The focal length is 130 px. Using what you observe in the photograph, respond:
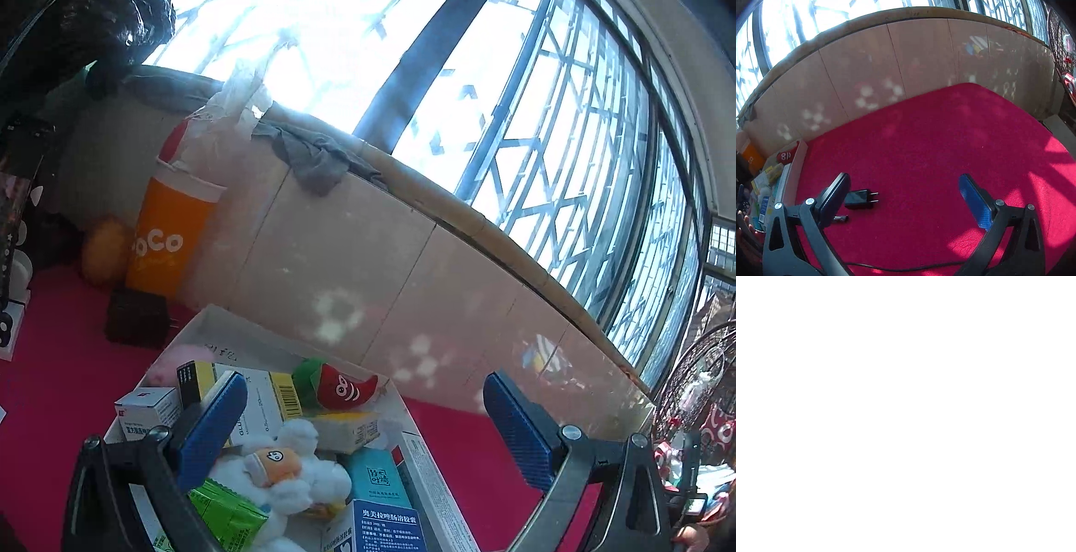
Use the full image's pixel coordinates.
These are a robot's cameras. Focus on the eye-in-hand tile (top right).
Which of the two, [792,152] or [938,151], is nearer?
[938,151]

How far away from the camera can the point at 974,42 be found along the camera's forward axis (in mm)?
332

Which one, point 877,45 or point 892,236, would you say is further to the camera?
point 877,45

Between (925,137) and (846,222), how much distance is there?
0.719ft

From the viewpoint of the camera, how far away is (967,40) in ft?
1.07

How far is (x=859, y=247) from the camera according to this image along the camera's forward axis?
13.1cm

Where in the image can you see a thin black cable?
(906,270)

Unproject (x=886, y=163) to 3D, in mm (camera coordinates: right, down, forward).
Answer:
(-34, 46, 238)

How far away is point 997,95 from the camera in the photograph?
307 mm

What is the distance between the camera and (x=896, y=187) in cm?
19.7

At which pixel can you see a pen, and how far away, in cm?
(841, 218), 16.2 cm

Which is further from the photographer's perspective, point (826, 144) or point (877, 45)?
point (826, 144)

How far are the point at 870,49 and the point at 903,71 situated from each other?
0.393 feet

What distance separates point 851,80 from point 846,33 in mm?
155

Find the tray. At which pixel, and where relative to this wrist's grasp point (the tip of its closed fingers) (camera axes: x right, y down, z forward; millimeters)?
[798,161], offset (-294, 27, 140)

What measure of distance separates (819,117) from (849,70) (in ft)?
0.58

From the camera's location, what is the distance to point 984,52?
365 mm

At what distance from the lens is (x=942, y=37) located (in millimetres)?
307

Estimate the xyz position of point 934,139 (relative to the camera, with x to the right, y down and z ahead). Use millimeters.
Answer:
(60, 2, 252)

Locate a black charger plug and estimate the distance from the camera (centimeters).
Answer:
[860,199], 17.1 centimeters

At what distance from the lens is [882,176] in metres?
0.22
